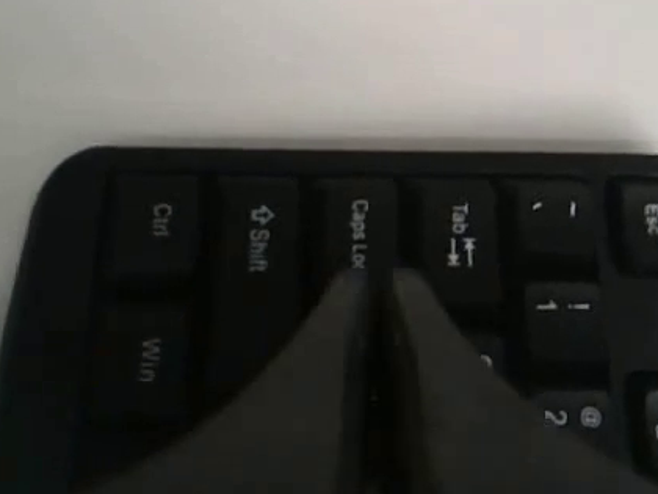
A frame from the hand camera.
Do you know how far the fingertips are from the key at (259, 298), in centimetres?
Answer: 3.0 cm
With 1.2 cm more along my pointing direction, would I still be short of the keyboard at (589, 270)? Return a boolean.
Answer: True
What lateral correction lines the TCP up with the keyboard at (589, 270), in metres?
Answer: 0.041 m to the right
